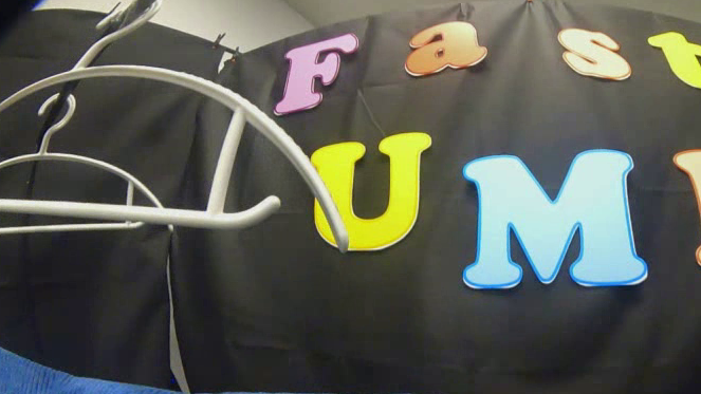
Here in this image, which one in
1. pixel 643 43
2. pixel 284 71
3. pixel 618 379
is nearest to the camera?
pixel 618 379

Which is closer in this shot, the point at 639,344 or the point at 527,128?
the point at 639,344

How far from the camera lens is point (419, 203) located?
697mm

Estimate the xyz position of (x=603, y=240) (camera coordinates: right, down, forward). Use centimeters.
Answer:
(44.6, 6.8, 47.7)

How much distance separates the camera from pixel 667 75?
1.707 ft

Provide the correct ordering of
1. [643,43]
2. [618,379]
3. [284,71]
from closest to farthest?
[618,379] < [643,43] < [284,71]

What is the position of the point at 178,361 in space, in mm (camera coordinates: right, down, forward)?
(-591, 537, 862)

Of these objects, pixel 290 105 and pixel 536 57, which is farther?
pixel 290 105

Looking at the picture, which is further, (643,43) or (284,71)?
(284,71)

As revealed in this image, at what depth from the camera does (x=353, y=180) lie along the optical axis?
2.646 feet

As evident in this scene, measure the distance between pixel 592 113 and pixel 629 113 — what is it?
0.306 feet

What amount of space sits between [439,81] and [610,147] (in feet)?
1.476

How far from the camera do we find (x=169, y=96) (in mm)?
1074

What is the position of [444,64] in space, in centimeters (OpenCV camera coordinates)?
(22.3, -41.1, 81.9)

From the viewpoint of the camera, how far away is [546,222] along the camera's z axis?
542 mm

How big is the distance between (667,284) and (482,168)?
453 millimetres

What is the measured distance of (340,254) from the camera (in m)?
0.717

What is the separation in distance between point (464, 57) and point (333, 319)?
80.0 cm

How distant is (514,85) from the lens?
69.6 cm

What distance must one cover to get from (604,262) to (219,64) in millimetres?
1483

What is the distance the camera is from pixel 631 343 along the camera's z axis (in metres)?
0.377

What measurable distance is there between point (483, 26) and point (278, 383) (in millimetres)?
1180

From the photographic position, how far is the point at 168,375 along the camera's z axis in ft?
2.589
